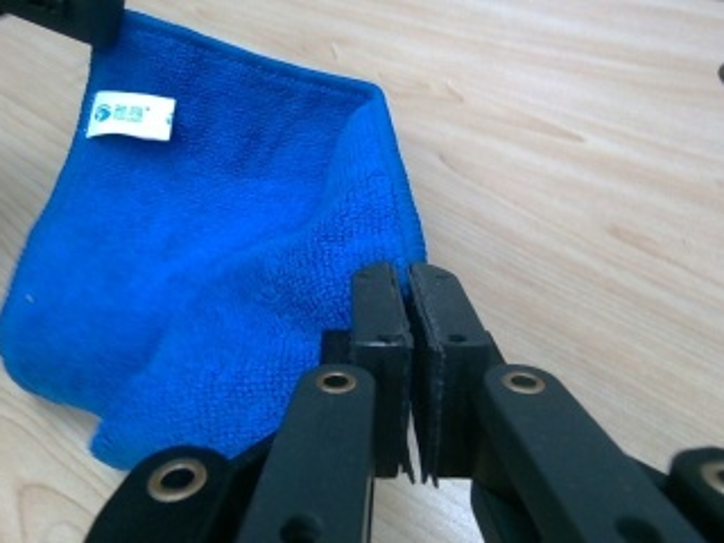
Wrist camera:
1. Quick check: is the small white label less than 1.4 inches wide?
yes
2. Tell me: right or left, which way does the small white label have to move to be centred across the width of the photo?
right
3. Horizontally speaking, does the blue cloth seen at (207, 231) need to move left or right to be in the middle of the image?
right
